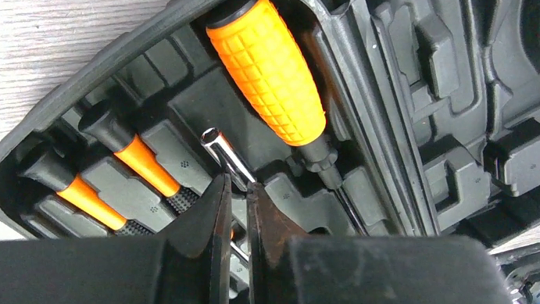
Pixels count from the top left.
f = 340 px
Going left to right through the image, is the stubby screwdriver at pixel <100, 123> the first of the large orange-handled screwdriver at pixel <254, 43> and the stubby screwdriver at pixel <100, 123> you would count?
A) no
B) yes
B)

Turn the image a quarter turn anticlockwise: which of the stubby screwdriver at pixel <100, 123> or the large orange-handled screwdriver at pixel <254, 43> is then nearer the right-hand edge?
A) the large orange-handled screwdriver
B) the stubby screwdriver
B)

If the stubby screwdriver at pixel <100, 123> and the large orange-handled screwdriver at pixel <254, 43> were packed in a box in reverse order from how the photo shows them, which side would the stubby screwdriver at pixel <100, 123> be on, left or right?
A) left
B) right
B)

